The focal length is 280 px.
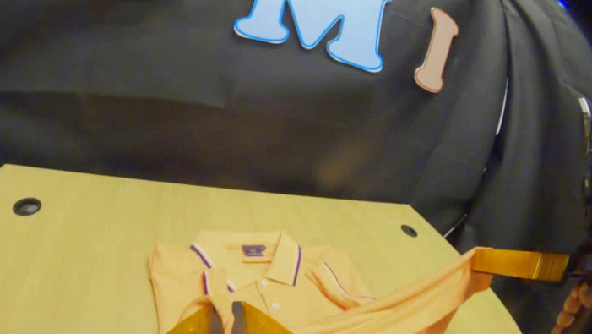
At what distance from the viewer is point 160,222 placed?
1.353ft

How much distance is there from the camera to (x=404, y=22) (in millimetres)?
592

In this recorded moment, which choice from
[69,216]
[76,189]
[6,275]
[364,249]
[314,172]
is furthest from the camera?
[314,172]

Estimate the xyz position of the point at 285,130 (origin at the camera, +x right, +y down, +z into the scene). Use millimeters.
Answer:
(-21, -93, 607)

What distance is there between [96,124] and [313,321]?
58.5cm

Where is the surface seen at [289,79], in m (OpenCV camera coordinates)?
(-0.006, -0.213, 0.554)

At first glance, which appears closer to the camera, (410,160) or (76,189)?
(76,189)

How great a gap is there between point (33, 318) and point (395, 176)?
91.0cm

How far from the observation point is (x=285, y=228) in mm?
522

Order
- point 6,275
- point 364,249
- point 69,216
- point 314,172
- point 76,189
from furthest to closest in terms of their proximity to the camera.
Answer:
1. point 314,172
2. point 364,249
3. point 76,189
4. point 69,216
5. point 6,275

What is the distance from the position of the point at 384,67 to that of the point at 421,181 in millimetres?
457

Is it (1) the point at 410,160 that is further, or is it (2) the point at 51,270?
(1) the point at 410,160

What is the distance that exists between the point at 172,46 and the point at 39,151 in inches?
16.61

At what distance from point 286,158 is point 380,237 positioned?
1.014ft

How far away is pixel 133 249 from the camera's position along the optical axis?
330mm

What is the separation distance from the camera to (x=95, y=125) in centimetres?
45.1

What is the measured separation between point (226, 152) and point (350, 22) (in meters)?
0.460

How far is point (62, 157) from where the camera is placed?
445mm

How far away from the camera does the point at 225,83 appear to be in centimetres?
51.9

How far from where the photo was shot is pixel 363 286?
404mm

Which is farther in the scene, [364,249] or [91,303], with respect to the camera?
[364,249]

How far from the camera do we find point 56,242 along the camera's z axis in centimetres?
26.6

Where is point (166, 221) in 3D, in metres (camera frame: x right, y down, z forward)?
(-0.221, 0.109, 0.420)
